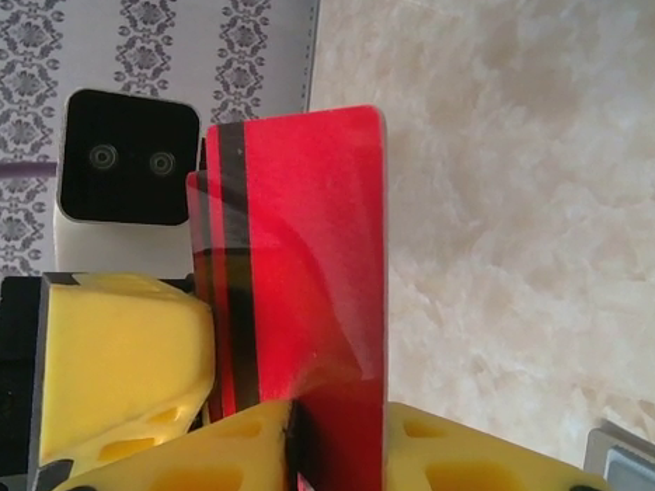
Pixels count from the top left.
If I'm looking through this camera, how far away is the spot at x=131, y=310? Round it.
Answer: Around 11 centimeters
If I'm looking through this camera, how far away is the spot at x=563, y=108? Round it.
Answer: Around 35 centimeters
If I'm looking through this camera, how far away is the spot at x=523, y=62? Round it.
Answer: Around 39 centimeters
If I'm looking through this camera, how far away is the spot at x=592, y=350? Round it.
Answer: Around 33 centimeters
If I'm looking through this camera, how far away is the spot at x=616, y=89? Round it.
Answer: Around 32 centimeters
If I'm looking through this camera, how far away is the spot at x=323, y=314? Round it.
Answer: Around 8 centimeters
